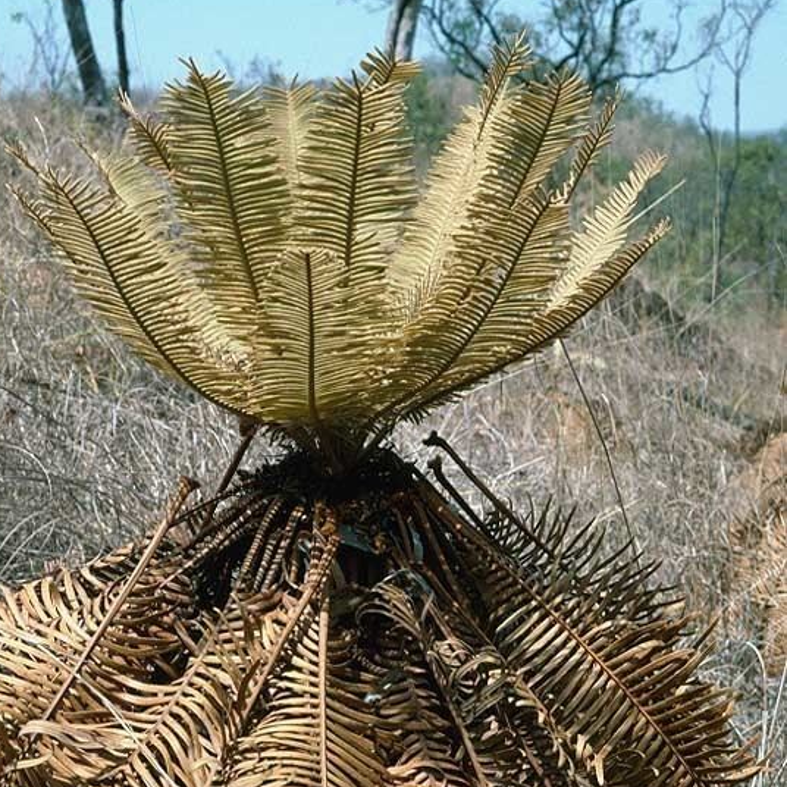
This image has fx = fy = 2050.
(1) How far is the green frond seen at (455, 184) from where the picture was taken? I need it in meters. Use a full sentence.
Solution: The distance from the camera to the green frond seen at (455, 184) is 3.442 m.
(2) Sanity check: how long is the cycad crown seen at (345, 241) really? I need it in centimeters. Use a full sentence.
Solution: End to end, the cycad crown seen at (345, 241) spans about 91.6 cm.
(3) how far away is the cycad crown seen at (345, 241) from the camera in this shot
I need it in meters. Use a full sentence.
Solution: From the lens, the cycad crown seen at (345, 241) is about 3.133 m away.
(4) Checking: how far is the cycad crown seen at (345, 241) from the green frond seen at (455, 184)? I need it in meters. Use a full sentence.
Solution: Measured in 3D, the distance from the cycad crown seen at (345, 241) to the green frond seen at (455, 184) is 0.390 m.
